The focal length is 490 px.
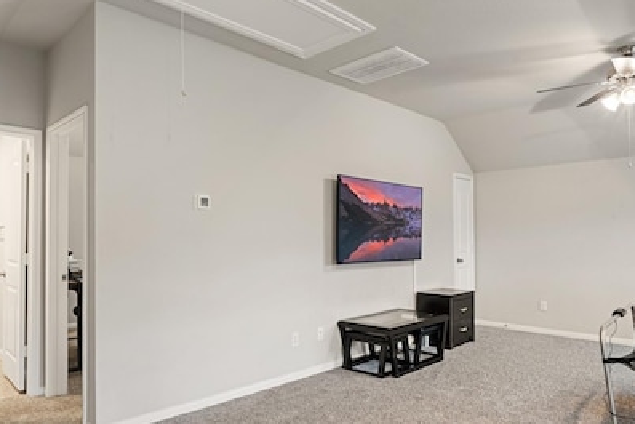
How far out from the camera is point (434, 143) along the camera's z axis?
238 inches

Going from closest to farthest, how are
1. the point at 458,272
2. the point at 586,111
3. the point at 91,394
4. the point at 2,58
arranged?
the point at 91,394
the point at 2,58
the point at 586,111
the point at 458,272

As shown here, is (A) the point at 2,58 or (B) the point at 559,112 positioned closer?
(A) the point at 2,58

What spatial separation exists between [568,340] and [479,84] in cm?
328

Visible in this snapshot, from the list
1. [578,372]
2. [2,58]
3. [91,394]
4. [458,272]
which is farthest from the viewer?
[458,272]

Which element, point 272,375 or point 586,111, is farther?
point 586,111

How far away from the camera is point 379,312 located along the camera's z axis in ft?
16.5

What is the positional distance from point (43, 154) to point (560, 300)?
5.95 metres

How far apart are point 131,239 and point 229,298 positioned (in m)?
0.90

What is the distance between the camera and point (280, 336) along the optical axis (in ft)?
13.2

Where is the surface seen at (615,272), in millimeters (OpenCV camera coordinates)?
(3506, 726, 5827)

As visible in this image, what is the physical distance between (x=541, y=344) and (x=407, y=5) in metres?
4.20

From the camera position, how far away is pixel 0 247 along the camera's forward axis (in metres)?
4.55

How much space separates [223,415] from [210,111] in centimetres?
217

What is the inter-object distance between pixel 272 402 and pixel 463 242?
4132 millimetres

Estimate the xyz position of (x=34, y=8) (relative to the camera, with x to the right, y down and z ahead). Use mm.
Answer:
(-1806, -1290, 3099)

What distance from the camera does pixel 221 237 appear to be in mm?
3620

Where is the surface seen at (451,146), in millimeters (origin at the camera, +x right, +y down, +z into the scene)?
(1741, -845, 6425)

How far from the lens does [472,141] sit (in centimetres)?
638

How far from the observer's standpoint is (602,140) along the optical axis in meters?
5.66

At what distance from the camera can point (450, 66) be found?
4204 millimetres

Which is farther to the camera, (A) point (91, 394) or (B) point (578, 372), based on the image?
(B) point (578, 372)

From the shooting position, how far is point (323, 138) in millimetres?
4540
